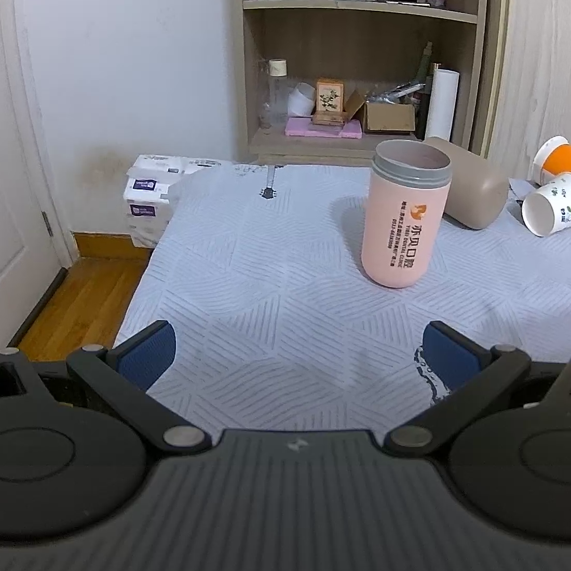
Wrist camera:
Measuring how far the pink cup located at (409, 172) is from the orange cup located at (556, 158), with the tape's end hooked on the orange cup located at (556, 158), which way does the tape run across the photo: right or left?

left

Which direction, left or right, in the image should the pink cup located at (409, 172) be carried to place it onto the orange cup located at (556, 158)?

right

